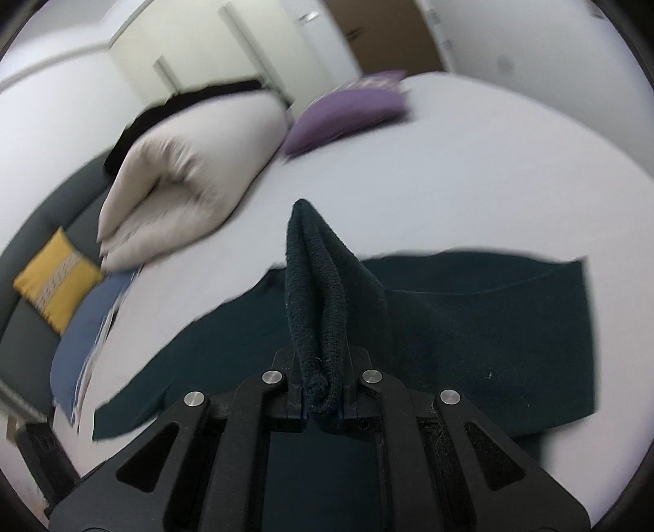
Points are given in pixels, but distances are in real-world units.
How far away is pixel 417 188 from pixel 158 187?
79.8 centimetres

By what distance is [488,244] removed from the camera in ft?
0.958

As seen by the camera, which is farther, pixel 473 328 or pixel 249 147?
pixel 249 147

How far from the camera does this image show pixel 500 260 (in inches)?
10.52

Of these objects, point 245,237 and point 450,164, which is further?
point 245,237

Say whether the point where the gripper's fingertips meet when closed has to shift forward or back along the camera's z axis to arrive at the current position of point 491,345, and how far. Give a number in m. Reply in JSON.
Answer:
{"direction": "forward", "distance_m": 0.076}

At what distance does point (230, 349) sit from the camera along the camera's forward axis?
14.64 inches

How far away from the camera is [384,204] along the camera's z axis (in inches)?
18.00

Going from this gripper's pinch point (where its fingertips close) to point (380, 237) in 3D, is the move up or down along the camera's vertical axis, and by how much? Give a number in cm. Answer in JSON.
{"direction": "up", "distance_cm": 8.6}

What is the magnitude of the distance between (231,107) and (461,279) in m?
0.945

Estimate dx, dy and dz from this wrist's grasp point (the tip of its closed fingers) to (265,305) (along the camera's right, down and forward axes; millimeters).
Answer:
(-95, 27, 283)

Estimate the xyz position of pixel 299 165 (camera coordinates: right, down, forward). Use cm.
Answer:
(-7.4, -33.7, 79.0)

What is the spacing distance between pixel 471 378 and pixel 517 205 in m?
0.284

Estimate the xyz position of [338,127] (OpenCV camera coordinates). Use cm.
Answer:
(5.3, -42.4, 67.8)

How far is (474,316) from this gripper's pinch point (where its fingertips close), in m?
0.198

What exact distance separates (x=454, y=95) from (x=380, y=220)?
78.0 cm

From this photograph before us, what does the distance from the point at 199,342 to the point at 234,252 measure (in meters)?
0.262

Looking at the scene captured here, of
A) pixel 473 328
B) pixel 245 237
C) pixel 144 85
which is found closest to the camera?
pixel 473 328

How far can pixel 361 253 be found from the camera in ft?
1.312

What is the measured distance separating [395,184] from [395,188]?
0.050 feet

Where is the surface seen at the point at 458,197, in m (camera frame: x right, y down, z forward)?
(0.235, -0.120, 0.376)

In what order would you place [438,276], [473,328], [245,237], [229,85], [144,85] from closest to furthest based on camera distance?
1. [473,328]
2. [438,276]
3. [245,237]
4. [229,85]
5. [144,85]

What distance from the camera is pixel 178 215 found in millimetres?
687

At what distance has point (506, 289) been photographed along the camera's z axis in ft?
0.778

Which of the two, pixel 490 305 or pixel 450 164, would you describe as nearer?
pixel 490 305

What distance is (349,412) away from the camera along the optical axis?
2.79 inches

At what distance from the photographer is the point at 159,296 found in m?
0.674
